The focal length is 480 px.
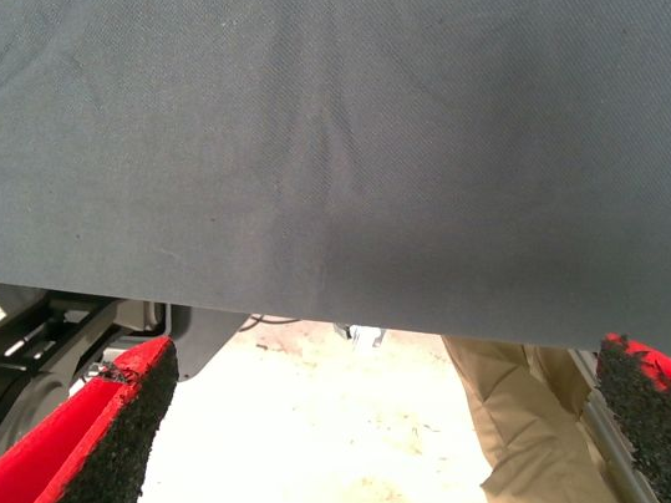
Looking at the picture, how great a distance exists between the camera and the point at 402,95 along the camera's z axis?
163 millimetres

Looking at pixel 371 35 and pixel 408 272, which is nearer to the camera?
pixel 371 35

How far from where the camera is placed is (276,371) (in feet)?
4.391

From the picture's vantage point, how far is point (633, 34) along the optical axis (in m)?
0.152

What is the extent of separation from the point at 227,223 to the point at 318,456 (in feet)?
4.850

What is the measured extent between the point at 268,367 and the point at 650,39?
127.5 centimetres

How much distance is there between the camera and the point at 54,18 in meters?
0.150

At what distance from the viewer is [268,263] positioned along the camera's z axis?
0.198m

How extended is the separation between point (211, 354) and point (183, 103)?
2.767 feet

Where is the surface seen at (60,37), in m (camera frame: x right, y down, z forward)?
(-0.089, -0.069, 0.153)

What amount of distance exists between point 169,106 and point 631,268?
0.644ft

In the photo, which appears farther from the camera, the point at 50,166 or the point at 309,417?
the point at 309,417

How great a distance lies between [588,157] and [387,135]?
76mm

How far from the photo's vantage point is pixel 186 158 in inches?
6.87

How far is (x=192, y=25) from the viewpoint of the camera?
0.151 metres

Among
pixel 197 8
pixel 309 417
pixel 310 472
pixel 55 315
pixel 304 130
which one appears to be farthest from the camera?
pixel 310 472

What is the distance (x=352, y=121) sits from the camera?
168 millimetres

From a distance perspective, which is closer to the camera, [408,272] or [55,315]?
[408,272]

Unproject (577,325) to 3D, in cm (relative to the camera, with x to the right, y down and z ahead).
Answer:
(11.0, 3.4, 21.5)

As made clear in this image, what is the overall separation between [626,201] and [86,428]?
0.194m

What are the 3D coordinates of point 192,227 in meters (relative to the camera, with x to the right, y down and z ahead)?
(-0.056, -0.010, 0.189)

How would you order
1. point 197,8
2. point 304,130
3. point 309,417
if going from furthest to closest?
point 309,417, point 304,130, point 197,8

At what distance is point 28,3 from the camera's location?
0.148 meters
